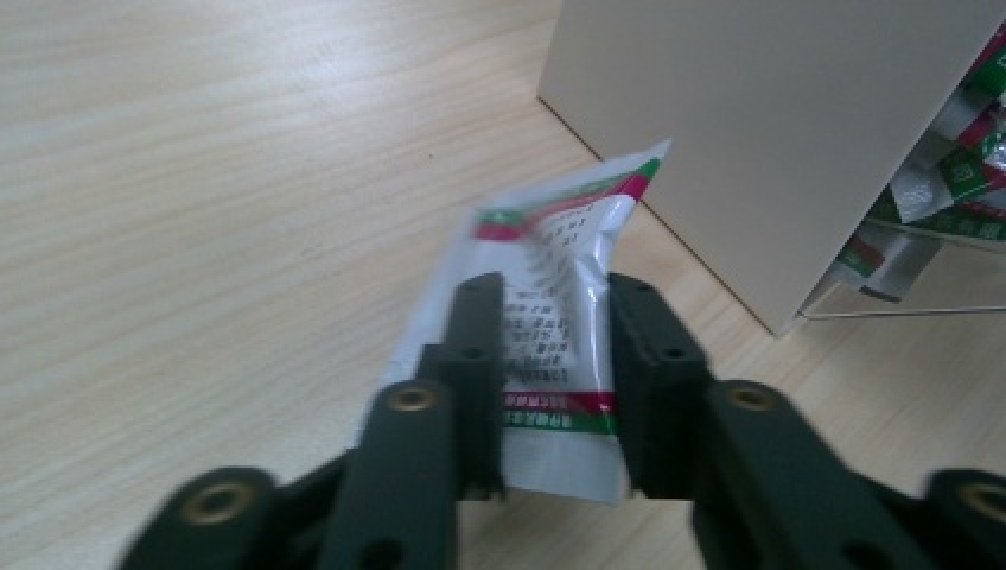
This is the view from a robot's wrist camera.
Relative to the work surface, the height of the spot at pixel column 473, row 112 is 0.0 cm.
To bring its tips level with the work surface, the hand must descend 3.2 cm.
